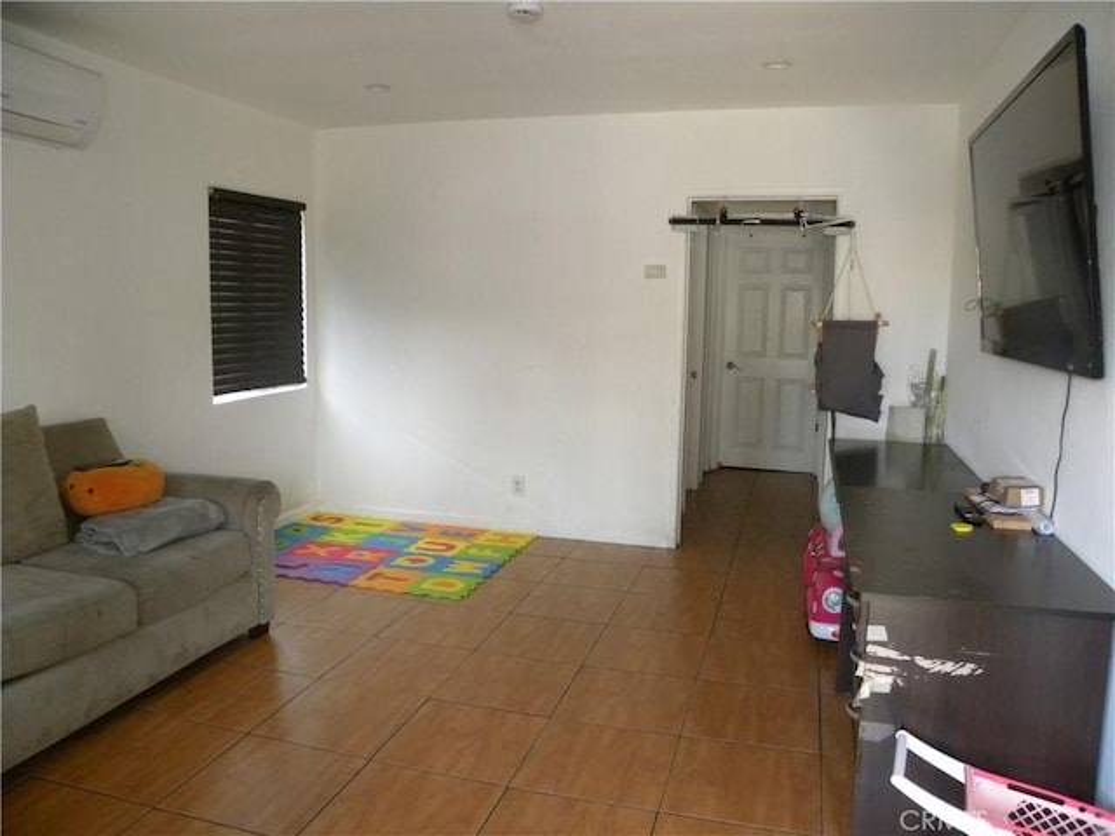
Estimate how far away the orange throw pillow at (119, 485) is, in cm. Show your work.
Edges: (62, 496), (166, 478)
Physical size ≈ 40.6 cm
Size in pixels = √((166 − 62)² + (496 − 478)²) = 106 px
Focal length ≈ 850 px
Depth = focal length × physical size / size in pixels = 850 × 40.6 / 106 = 325.6 cm
